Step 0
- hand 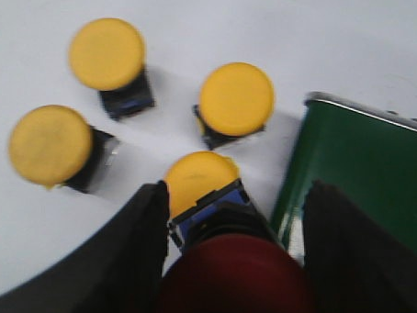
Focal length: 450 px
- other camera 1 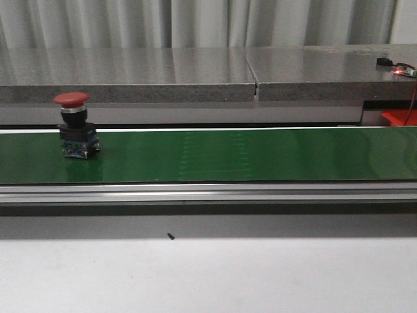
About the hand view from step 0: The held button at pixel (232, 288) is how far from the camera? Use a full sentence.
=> The distance from the camera to the held button at pixel (232, 288) comes out to 10.5 cm.
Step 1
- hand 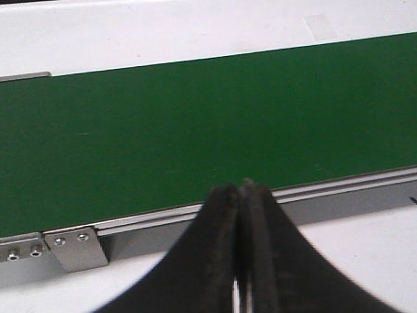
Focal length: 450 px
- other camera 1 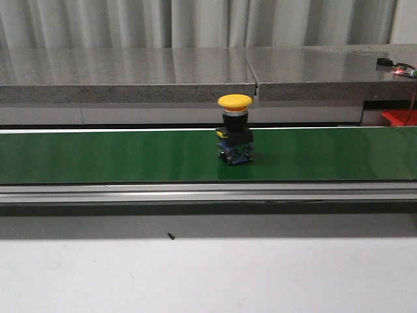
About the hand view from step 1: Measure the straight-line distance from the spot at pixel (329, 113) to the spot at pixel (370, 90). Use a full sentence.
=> Measured point to point, the spot at pixel (329, 113) and the spot at pixel (370, 90) are 4.9 cm apart.
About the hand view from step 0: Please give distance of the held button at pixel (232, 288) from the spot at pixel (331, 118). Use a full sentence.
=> The distance from the held button at pixel (232, 288) to the spot at pixel (331, 118) is 14.5 cm.
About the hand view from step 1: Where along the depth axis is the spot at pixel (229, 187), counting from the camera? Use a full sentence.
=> The spot at pixel (229, 187) has a depth from the camera of 11.4 cm.
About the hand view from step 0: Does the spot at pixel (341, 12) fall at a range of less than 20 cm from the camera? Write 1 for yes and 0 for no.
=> 0
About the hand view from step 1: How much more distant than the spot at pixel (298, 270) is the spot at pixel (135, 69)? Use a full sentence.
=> The extra depth of the spot at pixel (135, 69) over the spot at pixel (298, 270) is 33.3 cm.
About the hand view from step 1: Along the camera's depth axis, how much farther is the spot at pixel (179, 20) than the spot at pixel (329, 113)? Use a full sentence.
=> The extra depth of the spot at pixel (179, 20) over the spot at pixel (329, 113) is 17.1 cm.
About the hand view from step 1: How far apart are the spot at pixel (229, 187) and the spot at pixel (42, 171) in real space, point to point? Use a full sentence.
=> A straight line from the spot at pixel (229, 187) to the spot at pixel (42, 171) would be 27.1 cm long.
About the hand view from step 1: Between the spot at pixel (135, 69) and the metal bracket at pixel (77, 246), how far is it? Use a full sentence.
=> Between the metal bracket at pixel (77, 246) and the spot at pixel (135, 69), the distance is 16.1 cm.
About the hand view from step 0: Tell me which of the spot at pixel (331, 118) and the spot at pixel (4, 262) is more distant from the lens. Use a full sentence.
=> Looking at the spot at pixel (331, 118) and the spot at pixel (4, 262), the one further back is the spot at pixel (4, 262).
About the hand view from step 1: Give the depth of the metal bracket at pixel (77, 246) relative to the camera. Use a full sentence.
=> The metal bracket at pixel (77, 246) is at a depth of 34.4 cm.
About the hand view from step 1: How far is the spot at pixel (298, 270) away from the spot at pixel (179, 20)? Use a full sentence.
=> A string stretched from the spot at pixel (298, 270) to the spot at pixel (179, 20) would measure 51.2 cm.
